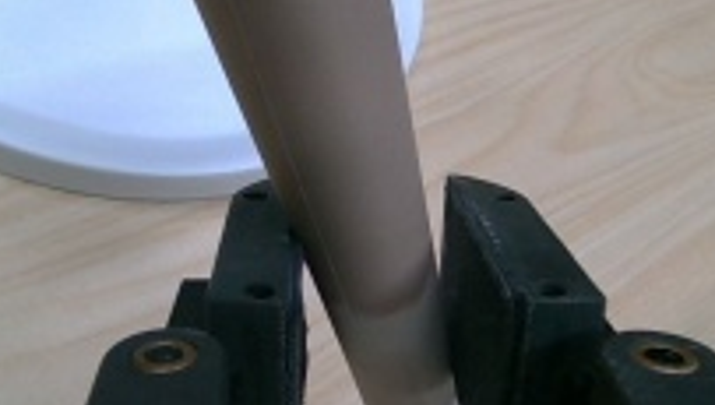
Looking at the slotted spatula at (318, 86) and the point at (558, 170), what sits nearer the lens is the slotted spatula at (318, 86).
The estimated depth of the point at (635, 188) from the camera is 29.3 cm.
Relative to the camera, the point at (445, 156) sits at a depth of 25.7 cm.
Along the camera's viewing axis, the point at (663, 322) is 26.2 cm out.
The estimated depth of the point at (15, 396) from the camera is 16.1 cm.
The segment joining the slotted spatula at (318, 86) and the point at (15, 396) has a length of 12.2 cm.
